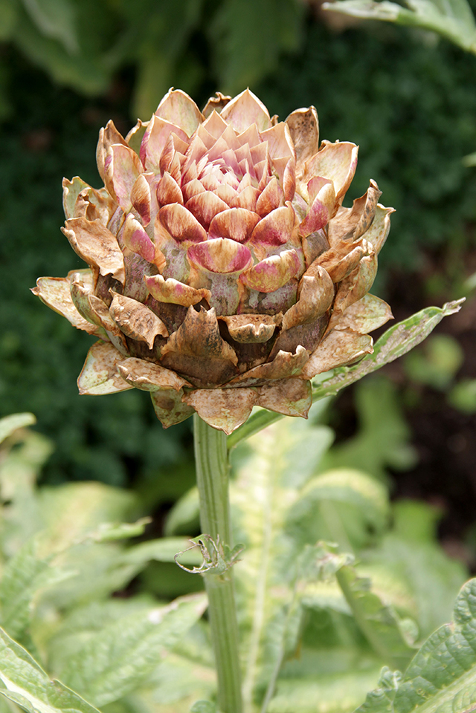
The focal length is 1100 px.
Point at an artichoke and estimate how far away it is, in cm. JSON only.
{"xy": [220, 259], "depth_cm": 33.2}
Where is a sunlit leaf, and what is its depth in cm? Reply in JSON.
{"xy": [366, 366], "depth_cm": 36.2}
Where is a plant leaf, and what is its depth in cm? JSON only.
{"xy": [268, 537], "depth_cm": 56.2}
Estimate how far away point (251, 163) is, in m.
0.349
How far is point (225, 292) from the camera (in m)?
0.340
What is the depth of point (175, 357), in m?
0.342
